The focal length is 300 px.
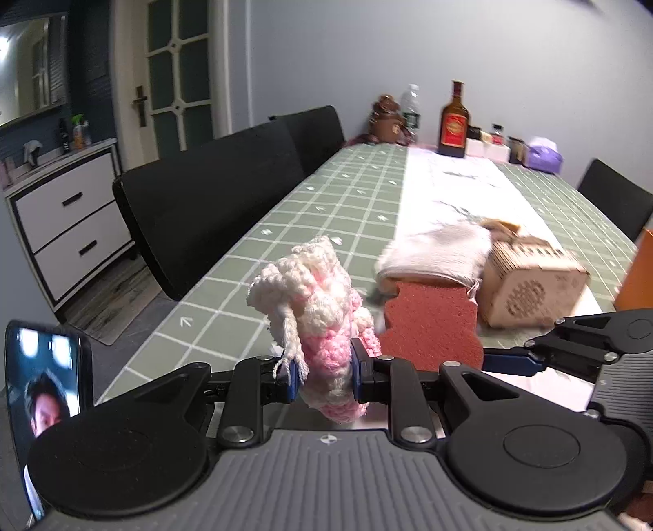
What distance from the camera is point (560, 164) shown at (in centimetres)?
81.9

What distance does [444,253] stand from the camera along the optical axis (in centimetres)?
26.6

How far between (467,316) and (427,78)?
1021 mm

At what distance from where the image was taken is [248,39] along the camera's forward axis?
0.940 m

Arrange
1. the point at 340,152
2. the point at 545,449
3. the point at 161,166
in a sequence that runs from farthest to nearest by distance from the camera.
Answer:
the point at 340,152, the point at 161,166, the point at 545,449

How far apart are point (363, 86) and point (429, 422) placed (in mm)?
1156

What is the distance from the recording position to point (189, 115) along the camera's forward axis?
4.292ft

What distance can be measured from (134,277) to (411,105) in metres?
1.671

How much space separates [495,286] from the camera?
0.239 m

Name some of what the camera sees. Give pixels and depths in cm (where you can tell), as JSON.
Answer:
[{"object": "liquor bottle", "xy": [454, 121], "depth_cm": 80.8}, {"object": "sponge", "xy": [429, 323], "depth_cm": 21.4}, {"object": "green checked table", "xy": [286, 245]}, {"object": "brown bear toy", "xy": [388, 121], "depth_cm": 93.2}, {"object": "phone", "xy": [45, 392]}]

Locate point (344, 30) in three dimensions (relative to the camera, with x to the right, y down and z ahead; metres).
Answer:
(0.057, -0.886, 0.853)

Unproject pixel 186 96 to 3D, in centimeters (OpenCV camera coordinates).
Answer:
(-72.9, -90.5, 125.3)

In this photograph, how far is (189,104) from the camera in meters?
1.268

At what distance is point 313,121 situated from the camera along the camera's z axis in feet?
2.526

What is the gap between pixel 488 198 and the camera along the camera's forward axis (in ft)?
1.850

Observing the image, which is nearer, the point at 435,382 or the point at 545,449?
the point at 545,449

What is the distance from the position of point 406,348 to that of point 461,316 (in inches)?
2.08

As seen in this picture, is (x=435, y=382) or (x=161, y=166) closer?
(x=435, y=382)
